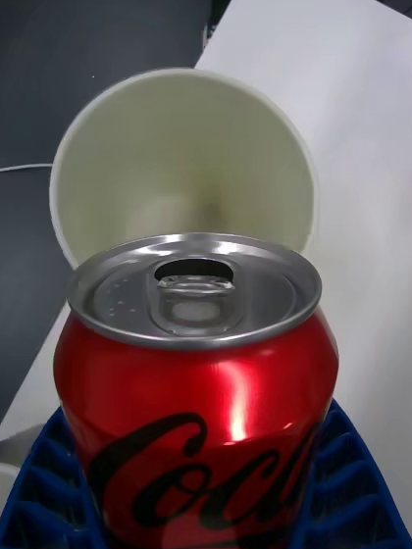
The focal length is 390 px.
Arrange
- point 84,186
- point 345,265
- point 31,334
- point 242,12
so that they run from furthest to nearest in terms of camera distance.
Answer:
point 31,334 > point 242,12 > point 345,265 > point 84,186

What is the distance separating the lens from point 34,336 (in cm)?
122.9

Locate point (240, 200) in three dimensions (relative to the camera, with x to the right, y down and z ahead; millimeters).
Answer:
(39, -83, 432)

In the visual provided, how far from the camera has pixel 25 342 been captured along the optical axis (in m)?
1.224

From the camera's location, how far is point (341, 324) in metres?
0.544

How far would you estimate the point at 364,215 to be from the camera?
0.577 meters

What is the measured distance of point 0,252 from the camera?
4.087 feet

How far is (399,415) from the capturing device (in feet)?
1.753

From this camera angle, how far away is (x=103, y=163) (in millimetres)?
354

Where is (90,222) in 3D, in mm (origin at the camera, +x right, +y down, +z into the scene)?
(-104, -48, 347)

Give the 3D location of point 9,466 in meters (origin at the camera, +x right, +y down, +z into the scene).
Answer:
(-0.133, 0.130, 0.259)

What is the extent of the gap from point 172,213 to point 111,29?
1218mm

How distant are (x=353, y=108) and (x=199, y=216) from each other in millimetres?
324

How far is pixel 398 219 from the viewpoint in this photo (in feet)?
1.915

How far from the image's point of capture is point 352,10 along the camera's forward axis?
0.637 meters

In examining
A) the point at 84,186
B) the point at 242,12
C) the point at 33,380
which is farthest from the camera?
the point at 242,12

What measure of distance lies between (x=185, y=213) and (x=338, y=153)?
26.7 centimetres

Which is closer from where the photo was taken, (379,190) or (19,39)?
(379,190)

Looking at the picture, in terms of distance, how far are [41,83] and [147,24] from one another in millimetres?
441

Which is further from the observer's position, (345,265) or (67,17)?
(67,17)

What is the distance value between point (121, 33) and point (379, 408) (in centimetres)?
145.2

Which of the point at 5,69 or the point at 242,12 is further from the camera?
the point at 5,69

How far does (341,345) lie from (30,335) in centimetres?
102.2
